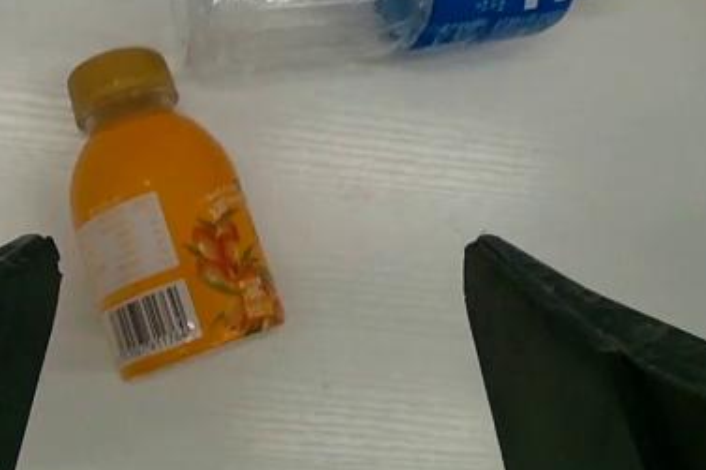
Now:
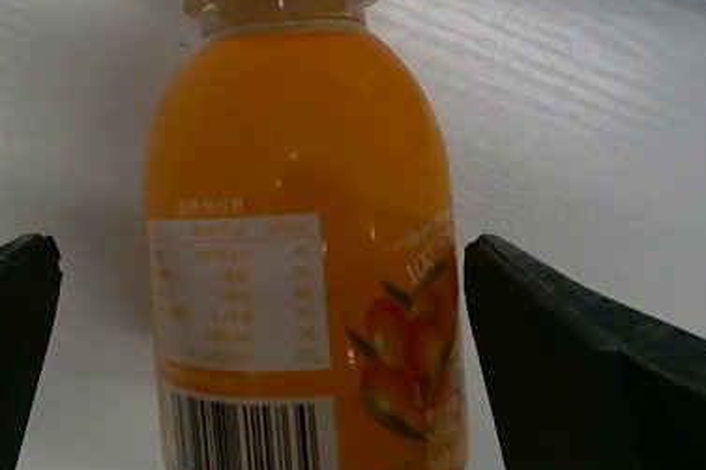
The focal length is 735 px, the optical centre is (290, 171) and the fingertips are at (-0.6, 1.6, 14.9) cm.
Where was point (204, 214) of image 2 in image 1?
[102, 210]
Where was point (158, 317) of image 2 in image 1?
[94, 278]
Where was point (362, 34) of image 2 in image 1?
[170, 112]
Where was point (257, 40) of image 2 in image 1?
[116, 125]
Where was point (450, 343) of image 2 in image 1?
[249, 249]
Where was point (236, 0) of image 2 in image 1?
[101, 109]
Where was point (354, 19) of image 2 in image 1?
[165, 106]
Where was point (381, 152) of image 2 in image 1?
[184, 159]
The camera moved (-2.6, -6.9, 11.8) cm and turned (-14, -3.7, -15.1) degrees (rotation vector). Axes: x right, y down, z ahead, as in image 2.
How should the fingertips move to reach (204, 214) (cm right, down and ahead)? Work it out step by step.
Same point in image 1: (102, 210)
Lens distortion: small
With the camera's turn undone = (102, 210) rotated by (14, 3.7, 15.1) degrees = (168, -14)
Disparity in y = -14 - 214 = -228 px
Pixels from centre = -14 - 171 = -185 px
Depth = (focal length · move down - pixels from centre · move ahead) / disparity = (735 · (-6.9) - (-185) · 11.8) / (-228) = (-5071.5 - (-2183)) / (-228) = -2888.5 / (-228) = 12.7 cm
Right of the camera = (x - centre x) · depth / focal length = (204 - 290) · 12.7 / 735 = -1.5 cm
Down from the camera = (y - centre y) · depth / focal length = (214 - 171) · 12.7 / 735 = 0.7 cm
Offset = (right, down, depth) - fingertips = (-1.5, 0.7, 12.7) - (-0.6, 1.6, 14.9) = (-0.9, -0.9, -2.2) cm
Between the fingers? no
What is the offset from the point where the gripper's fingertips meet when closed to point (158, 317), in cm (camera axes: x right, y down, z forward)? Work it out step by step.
Same point in image 1: (94, 278)
Lens distortion: small
With the camera's turn undone = (94, 278) rotated by (14, 3.7, 15.1) degrees = (146, 51)
Disparity in y = 51 - 317 = -266 px
Pixels from centre = 51 - 171 = -120 px
Depth = (focal length · move down - pixels from centre · move ahead) / disparity = (735 · (-6.9) - (-120) · 11.8) / (-266) = (-5071.5 - (-1416)) / (-266) = -3655.5 / (-266) = 13.7 cm
Right of the camera = (x - centre x) · depth / focal length = (158 - 290) · 13.7 / 735 = -2.5 cm
Down from the camera = (y - centre y) · depth / focal length = (317 - 171) · 13.7 / 735 = 2.7 cm
Offset = (right, down, depth) - fingertips = (-2.5, 2.7, 13.7) - (-0.6, 1.6, 14.9) = (-1.9, 1.1, -1.2) cm
Between the fingers? yes
